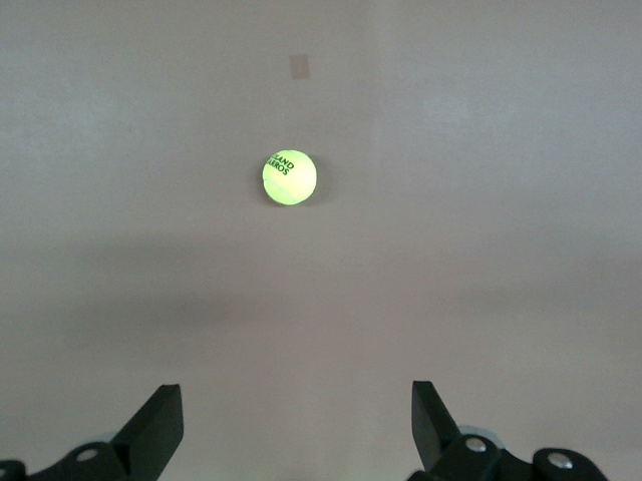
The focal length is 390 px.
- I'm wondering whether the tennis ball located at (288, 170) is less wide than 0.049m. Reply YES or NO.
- NO
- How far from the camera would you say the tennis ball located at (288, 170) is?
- Close to 48.4cm.
